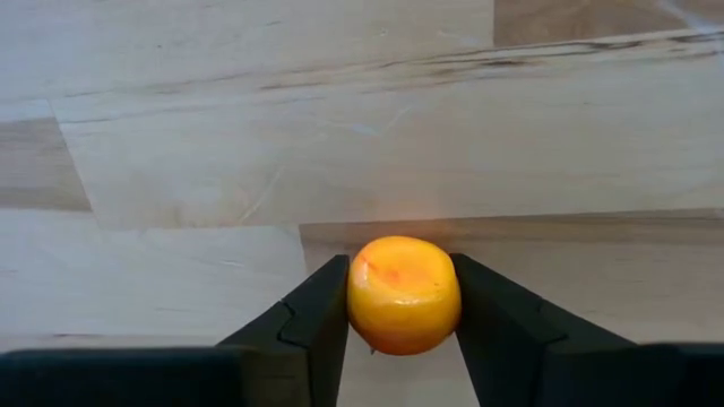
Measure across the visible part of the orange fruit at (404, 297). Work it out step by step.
True size ≈ 2.9 cm
Edge pixels: (404, 236), (404, 354)
Size in pixels = 354 - 236 = 118 px
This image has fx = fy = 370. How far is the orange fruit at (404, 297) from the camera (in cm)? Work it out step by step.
Distance from the camera = focal length * true size / size in pixels = 370 * 2.9 / 118 = 9.1 cm
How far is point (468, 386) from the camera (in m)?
0.12
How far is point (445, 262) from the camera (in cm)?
9.3
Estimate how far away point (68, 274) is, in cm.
13.5
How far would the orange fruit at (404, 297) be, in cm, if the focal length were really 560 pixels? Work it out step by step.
Distance from the camera = focal length * true size / size in pixels = 560 * 2.9 / 118 = 13.8 cm
